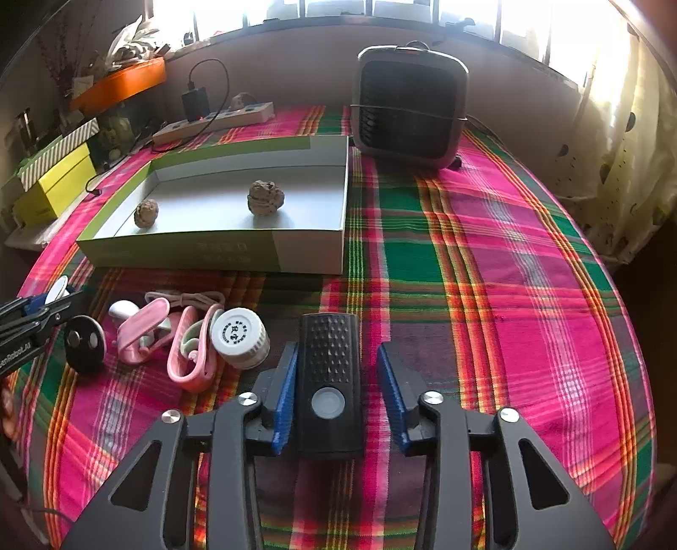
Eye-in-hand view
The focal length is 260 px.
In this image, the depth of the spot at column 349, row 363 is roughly 0.10m.
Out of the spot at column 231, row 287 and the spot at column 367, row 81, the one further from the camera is the spot at column 367, row 81.
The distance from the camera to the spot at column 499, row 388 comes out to 0.11m.
